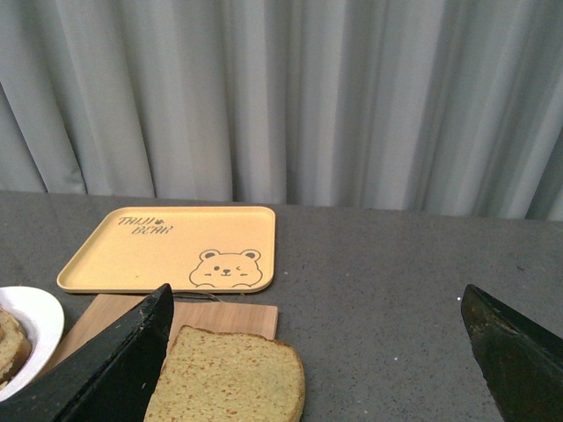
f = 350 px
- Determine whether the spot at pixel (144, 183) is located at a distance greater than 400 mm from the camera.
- yes
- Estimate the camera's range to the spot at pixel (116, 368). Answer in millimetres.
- 71 mm
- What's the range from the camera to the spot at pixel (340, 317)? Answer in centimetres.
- 45.0 cm
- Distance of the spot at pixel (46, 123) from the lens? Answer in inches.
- 25.9 in
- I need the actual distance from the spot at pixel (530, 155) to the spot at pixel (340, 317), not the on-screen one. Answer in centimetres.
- 47.6 cm
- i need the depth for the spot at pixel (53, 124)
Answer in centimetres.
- 66.6 cm
